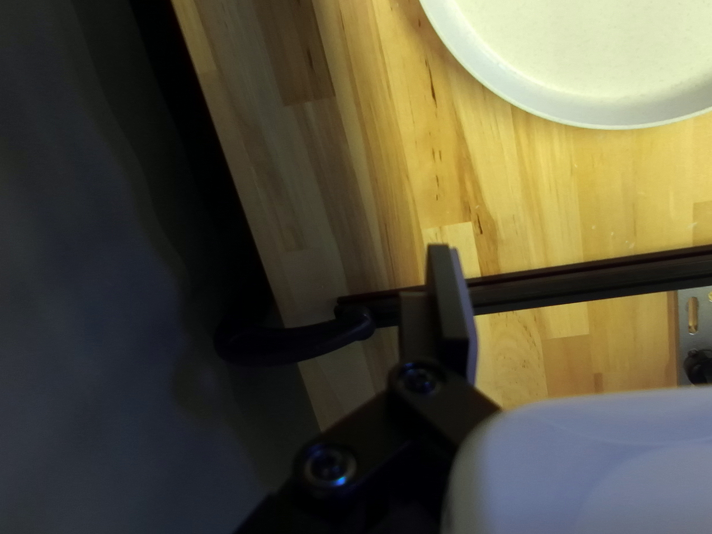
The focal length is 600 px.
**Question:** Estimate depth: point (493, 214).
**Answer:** About 39.9 centimetres.

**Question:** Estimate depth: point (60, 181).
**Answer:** About 39.6 centimetres.

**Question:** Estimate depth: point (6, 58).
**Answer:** About 37.0 centimetres.

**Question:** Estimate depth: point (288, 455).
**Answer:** About 62.1 centimetres.

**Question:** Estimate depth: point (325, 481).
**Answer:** About 9.1 centimetres.

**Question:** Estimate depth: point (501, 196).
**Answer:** About 39.2 centimetres.

